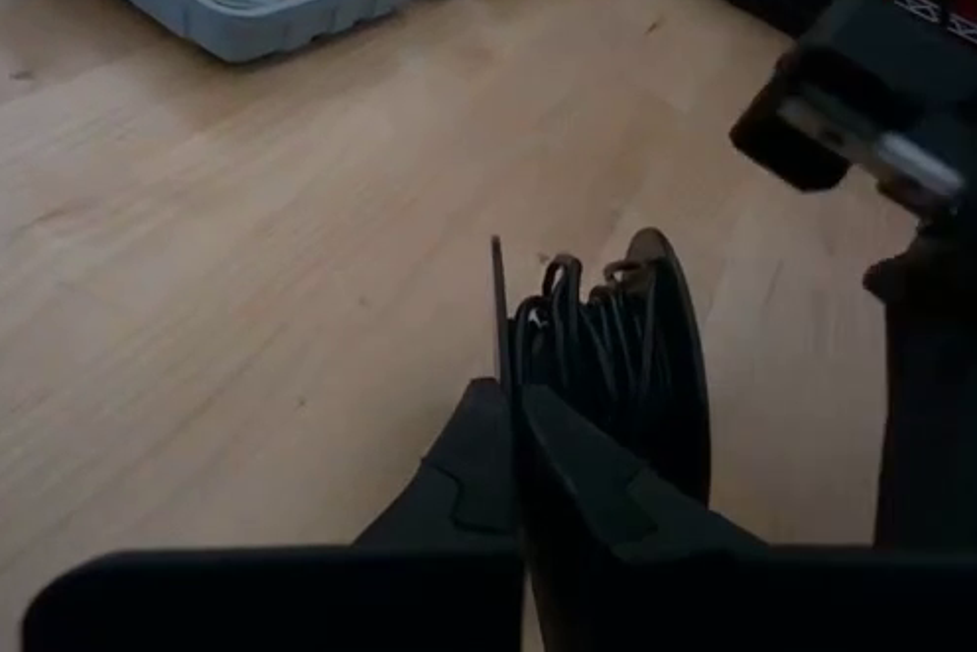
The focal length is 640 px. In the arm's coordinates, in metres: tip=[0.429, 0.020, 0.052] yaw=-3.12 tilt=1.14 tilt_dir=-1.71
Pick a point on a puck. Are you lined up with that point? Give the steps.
Puck: pixel (635, 387)
Where the gripper would land if lowered straight down: (425, 536)
Gap right in the image: about 0.025 m
Gap up in the image: about 0.011 m
Image right, in the arm's axes = (cos(yaw), sin(yaw)) = (cos(-3.12), sin(-3.12)) = (-1.000, -0.022)
Image up, in the arm's axes = (-sin(yaw), cos(yaw)) = (0.022, -1.000)
Move = gap right * image right + gap up * image up = 0.025 * (-1.000, -0.022) + 0.011 * (0.022, -1.000) = (-0.025, -0.012) m
Target = tip + move = (0.429, 0.020) + (-0.025, -0.012) = (0.404, 0.008) m
Distance to move = sqrt((-0.025)^2 + (-0.012)^2) = 0.028 m
Lined up (within 0.02 m)? 0.028 >= 0.02, so no
